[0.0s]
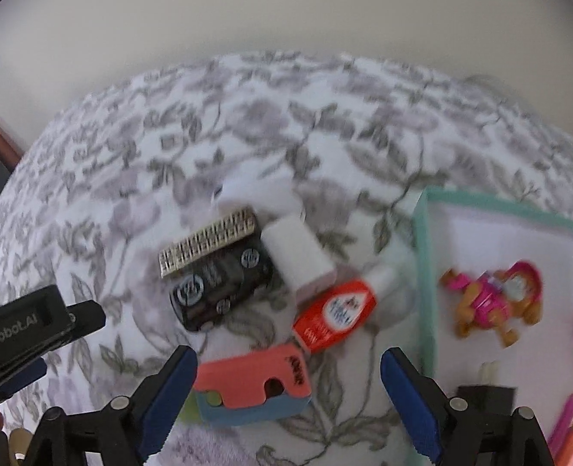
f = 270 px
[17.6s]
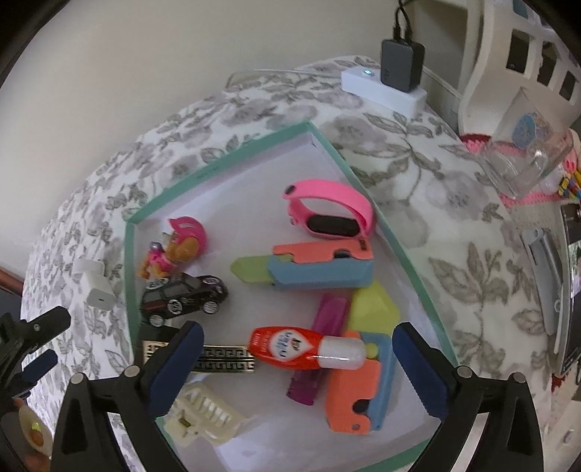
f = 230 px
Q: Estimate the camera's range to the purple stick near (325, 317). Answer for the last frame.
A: 14.8 cm.
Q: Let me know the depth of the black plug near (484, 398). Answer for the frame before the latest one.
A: 9.0 cm.
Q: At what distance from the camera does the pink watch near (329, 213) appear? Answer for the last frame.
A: 19.2 cm.
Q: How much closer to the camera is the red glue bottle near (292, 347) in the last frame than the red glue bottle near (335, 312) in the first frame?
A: 2.2 cm.
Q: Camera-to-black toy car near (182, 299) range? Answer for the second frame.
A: 14.7 cm.
